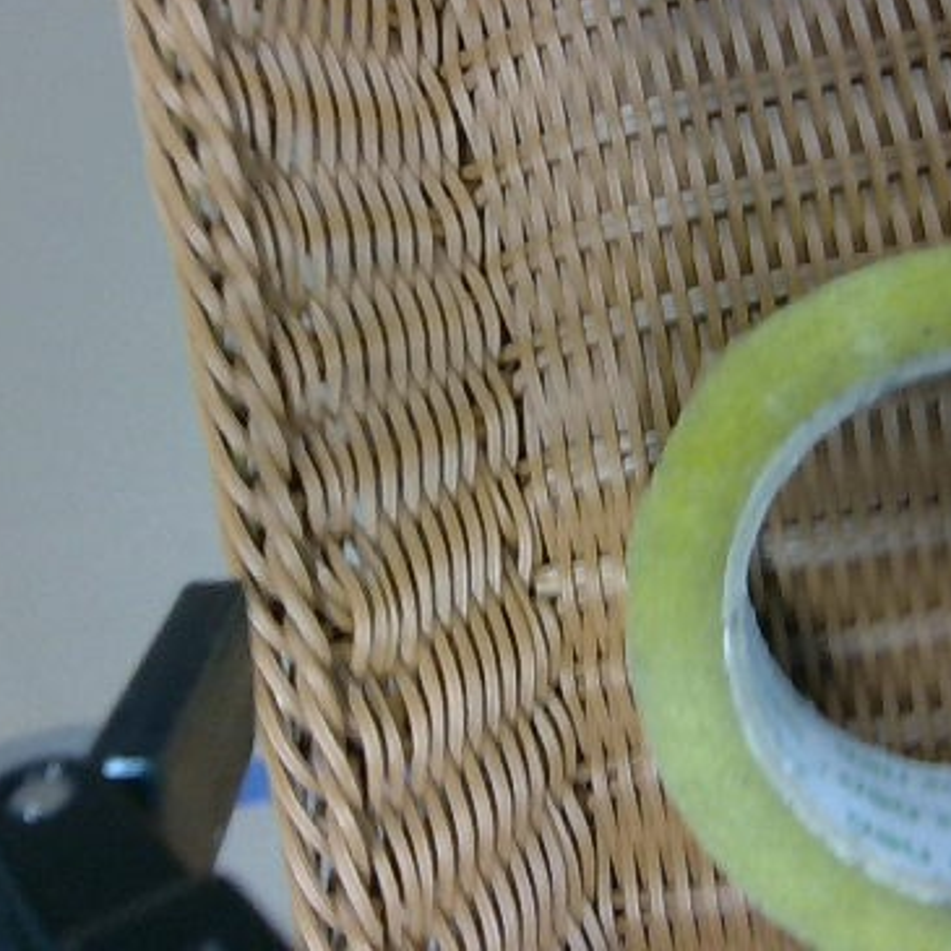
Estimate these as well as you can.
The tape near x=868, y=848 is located 0.060 meters from the end effector's fingertips.
